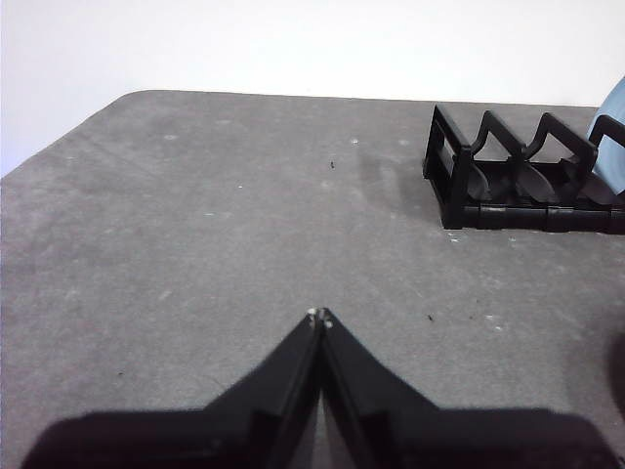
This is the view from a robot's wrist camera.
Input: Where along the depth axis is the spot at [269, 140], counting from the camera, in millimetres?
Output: 571 millimetres
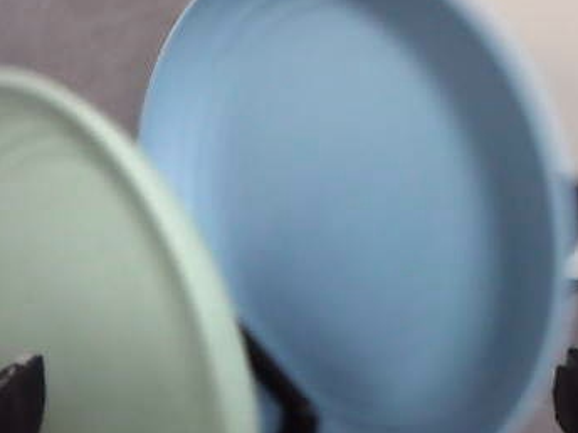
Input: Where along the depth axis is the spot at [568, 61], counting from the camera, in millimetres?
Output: 364 millimetres
